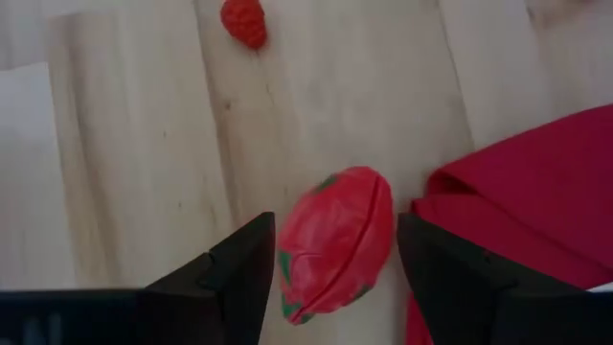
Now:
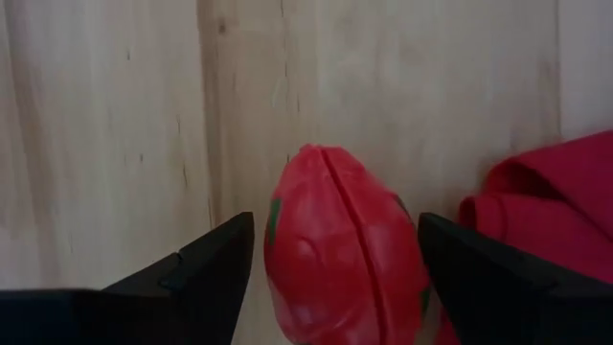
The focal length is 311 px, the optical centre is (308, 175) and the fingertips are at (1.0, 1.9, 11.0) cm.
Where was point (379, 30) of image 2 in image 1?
[337, 92]
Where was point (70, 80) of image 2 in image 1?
[125, 157]
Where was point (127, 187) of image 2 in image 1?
[171, 228]
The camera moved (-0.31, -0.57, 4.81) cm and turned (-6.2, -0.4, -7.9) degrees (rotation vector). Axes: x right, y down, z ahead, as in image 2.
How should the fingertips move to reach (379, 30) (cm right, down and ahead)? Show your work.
Match in image 1: (337, 92)
Lens distortion: small
Corrected for the turn = (337, 92) rotated by (6.2, 0.4, 7.9) degrees = (354, 60)
Parallax in y = 60 - 30 = 30 px
Pixels from centre = 60 - 175 = -115 px
Depth = (focal length * move down - pixels from centre * move ahead) / parallax = (311 * (-0.57) - (-115) * 4.81) / 30 = (-177.27 - (-553.15)) / 30 = 375.88 / 30 = 12.5 cm
Right of the camera = (x - centre x) * depth / focal length = (379 - 308) * 12.5 / 311 = 2.9 cm
Down from the camera = (y - centre y) * depth / focal length = (30 - 175) * 12.5 / 311 = -5.8 cm
Offset = (right, down, depth) - fingertips = (2.9, -5.8, 12.5) - (1.0, 1.9, 11.0) = (1.9, -7.7, 1.5) cm
Between the fingers? no
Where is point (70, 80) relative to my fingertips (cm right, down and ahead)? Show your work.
Match in image 1: (125, 157)
Lens distortion: small
Corrected for the turn = (125, 157) rotated by (6.2, 0.4, 7.9) degrees = (131, 98)
Parallax in x = 131 - 70 = 61 px
Pixels from centre = 131 - 308 = -177 px
Depth = (focal length * move right - pixels from centre * move ahead) / parallax = (311 * (-0.31) - (-177) * 4.81) / 61 = (-96.41 - (-851.37)) / 61 = 754.96 / 61 = 12.4 cm
Right of the camera: about -9.6 cm
Down from the camera: about -3.9 cm
Offset = (right, down, depth) - fingertips = (-9.6, -3.9, 12.4) - (1.0, 1.9, 11.0) = (-10.6, -5.8, 1.4) cm
Between the fingers? no
